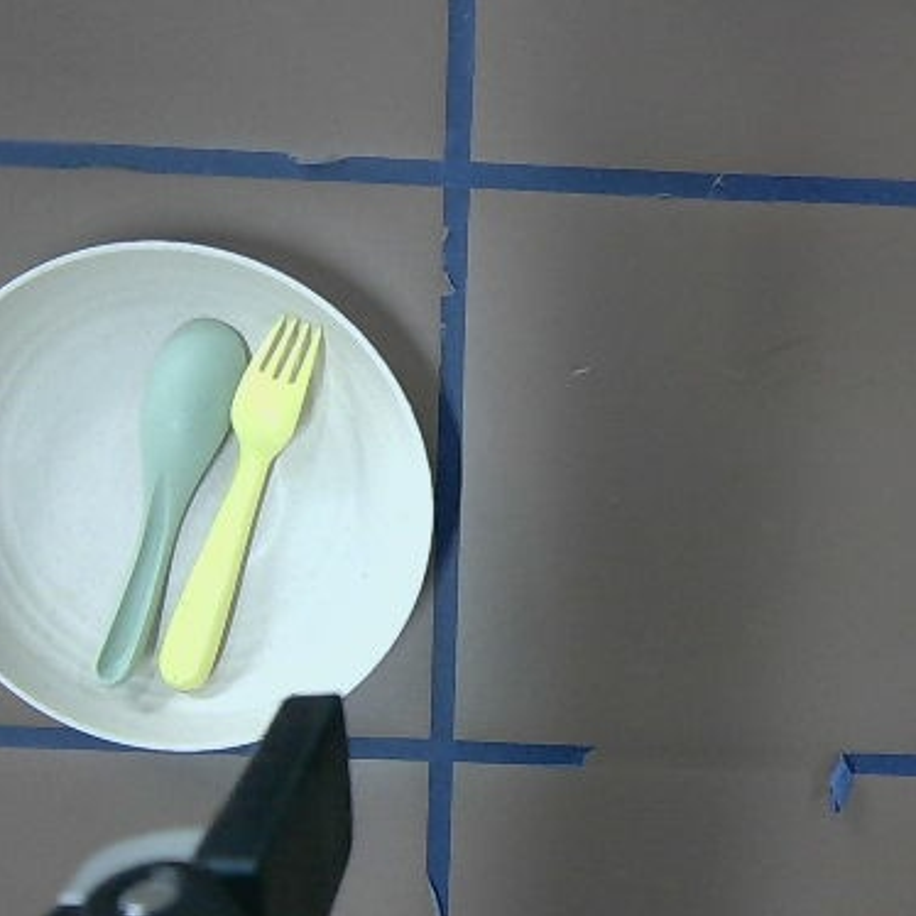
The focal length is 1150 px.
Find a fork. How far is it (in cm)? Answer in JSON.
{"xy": [268, 405], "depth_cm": 43.9}
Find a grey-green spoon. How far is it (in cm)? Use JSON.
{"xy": [184, 422], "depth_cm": 44.1}
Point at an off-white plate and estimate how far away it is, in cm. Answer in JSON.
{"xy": [23, 454], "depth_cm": 45.5}
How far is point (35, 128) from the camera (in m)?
0.433
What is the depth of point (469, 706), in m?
0.482
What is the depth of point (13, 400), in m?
0.447
